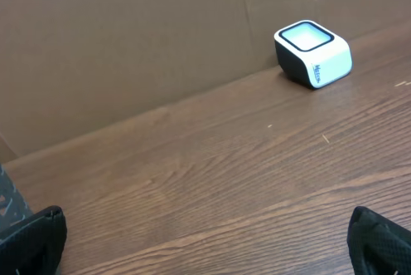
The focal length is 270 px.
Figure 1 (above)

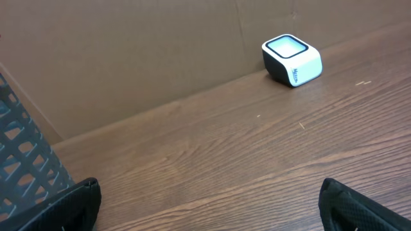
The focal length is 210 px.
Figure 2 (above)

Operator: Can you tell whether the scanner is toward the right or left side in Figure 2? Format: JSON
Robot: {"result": "right"}
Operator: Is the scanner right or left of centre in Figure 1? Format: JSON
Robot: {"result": "right"}
